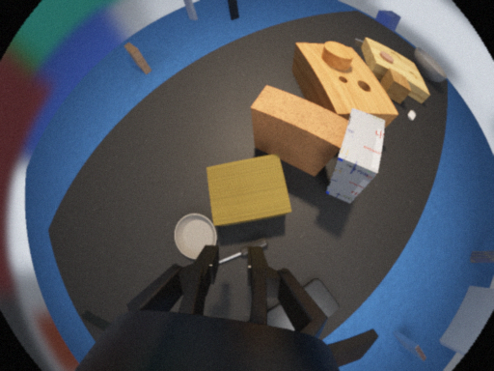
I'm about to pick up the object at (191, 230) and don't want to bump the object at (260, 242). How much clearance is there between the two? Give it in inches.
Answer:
0.7 in
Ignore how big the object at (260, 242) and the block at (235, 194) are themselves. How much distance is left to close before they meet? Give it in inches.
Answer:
1.0 in
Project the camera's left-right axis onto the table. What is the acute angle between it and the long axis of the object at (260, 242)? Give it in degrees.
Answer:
25 degrees
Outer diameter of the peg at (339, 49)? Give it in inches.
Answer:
2.2 in
